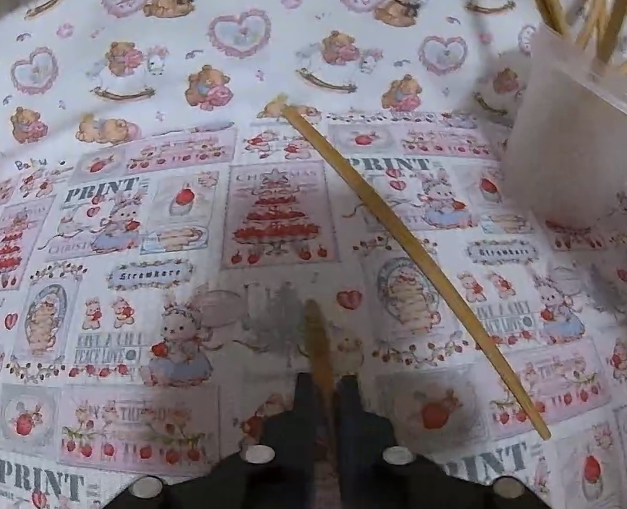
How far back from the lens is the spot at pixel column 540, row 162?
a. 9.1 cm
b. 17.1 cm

b. 17.1 cm

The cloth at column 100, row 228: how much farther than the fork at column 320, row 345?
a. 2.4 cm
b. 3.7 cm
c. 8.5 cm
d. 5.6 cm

b. 3.7 cm

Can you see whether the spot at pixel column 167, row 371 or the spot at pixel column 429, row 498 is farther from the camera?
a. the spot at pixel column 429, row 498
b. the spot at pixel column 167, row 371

b. the spot at pixel column 167, row 371

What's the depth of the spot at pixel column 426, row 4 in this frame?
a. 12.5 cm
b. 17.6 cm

b. 17.6 cm

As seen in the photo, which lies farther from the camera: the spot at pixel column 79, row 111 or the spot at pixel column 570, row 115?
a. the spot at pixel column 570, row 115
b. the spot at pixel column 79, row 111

b. the spot at pixel column 79, row 111

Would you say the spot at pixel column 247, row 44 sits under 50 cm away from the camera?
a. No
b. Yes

b. Yes

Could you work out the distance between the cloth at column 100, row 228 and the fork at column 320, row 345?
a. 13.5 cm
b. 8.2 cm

a. 13.5 cm

